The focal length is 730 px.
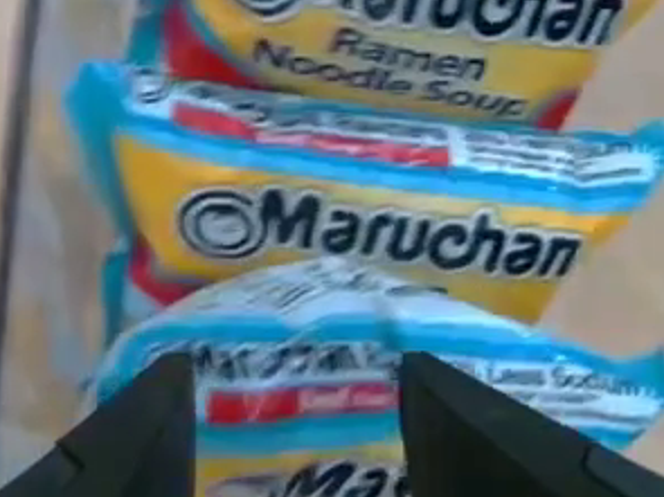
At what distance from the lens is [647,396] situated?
0.16 m

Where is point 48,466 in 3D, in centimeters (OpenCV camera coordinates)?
(-2.7, 2.1, 6.7)

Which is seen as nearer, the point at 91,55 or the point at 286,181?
the point at 286,181

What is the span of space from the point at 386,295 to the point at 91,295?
4.84 inches

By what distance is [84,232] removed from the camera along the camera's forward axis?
0.23m

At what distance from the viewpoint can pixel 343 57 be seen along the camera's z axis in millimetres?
168

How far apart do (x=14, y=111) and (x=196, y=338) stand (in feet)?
0.44

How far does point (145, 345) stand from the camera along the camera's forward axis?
13.7 cm

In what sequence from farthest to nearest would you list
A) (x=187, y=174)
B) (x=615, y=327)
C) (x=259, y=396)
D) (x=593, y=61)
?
(x=615, y=327) → (x=593, y=61) → (x=187, y=174) → (x=259, y=396)

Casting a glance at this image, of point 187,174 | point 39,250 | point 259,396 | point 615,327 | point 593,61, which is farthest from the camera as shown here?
point 615,327

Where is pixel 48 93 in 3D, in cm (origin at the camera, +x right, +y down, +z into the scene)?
(-9.2, -5.1, 23.1)

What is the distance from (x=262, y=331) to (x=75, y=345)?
0.394 feet

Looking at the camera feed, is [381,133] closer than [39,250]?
Yes

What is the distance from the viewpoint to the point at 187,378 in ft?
0.31

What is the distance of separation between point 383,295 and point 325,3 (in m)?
0.06

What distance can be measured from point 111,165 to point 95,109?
0.01 metres

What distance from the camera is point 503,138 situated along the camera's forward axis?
0.593ft

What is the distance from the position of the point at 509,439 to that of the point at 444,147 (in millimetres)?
103

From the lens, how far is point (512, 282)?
0.18 meters

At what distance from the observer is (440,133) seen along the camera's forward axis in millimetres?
176

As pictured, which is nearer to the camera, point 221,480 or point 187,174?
point 221,480

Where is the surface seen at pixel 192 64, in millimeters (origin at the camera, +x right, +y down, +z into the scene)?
(-32, -42, 167)

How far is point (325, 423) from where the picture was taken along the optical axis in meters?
0.14
